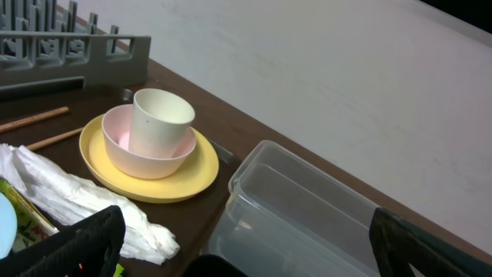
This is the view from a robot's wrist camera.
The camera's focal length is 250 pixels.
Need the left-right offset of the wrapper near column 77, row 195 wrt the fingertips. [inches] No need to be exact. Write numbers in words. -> left: six inches
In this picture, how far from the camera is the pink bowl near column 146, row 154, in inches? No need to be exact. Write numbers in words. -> twelve inches
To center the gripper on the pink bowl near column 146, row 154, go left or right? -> left
